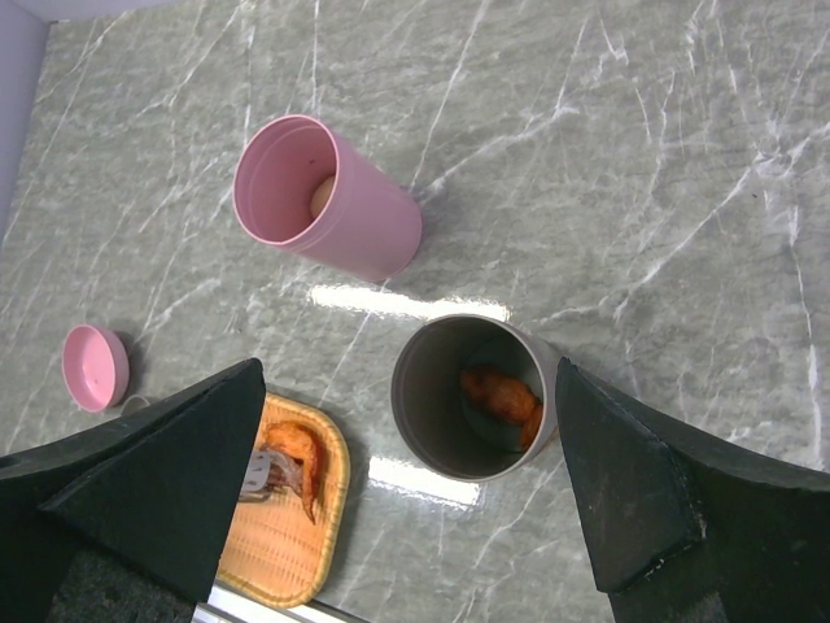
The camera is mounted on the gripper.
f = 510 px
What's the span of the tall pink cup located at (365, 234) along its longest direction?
Approximately 7.0 inches.

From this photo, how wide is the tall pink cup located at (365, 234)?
That'd be about 3.7 inches.

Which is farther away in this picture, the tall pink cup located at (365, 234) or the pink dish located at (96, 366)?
The pink dish is deeper.

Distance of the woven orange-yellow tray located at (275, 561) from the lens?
About 20.4 inches from the camera.

